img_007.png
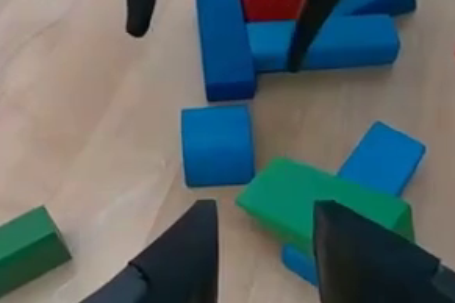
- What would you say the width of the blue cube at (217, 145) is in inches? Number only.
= 1.2
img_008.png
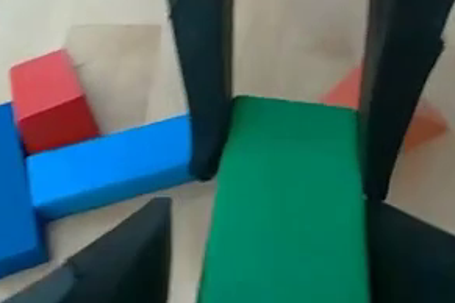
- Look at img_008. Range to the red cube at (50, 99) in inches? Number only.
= 8.1
